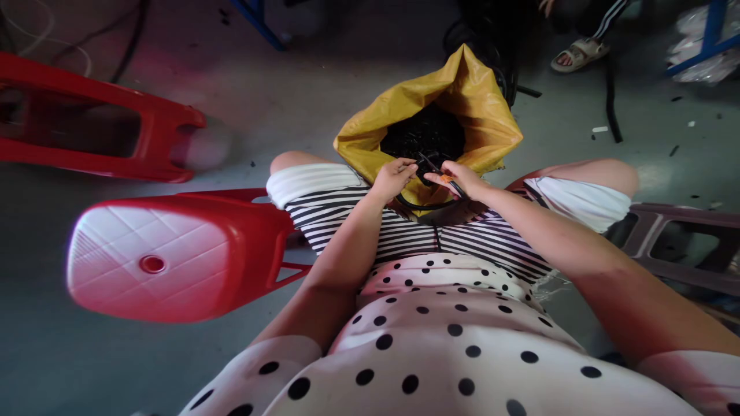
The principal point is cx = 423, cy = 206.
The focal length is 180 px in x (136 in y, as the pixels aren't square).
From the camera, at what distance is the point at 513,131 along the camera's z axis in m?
0.433

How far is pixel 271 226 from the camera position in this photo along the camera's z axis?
390mm

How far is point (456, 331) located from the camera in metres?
0.149

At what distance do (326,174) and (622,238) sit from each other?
4.209ft

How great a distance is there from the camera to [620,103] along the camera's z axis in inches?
30.91

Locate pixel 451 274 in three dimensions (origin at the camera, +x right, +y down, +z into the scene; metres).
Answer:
(0.042, 0.135, 0.273)

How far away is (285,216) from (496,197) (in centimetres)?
45.6

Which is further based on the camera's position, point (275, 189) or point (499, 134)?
point (499, 134)

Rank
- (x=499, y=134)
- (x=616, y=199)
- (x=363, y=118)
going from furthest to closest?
(x=499, y=134) > (x=363, y=118) > (x=616, y=199)

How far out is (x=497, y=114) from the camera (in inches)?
17.47

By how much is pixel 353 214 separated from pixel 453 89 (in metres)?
0.565

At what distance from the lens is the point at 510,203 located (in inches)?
12.01

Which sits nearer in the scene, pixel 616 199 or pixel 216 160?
pixel 616 199

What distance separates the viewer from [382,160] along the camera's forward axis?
20.21 inches

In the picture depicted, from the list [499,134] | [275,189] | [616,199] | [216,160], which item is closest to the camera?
[616,199]

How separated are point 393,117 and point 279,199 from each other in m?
0.364

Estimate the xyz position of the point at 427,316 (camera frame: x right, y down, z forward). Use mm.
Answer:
(4, 143, 179)

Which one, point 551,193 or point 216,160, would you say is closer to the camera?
point 551,193

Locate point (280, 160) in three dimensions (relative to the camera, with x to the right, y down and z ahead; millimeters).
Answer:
(-277, -116, 356)

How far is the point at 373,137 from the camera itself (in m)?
0.527

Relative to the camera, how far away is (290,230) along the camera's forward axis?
434 millimetres

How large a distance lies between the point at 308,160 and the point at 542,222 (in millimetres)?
438

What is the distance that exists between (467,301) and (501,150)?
414 mm
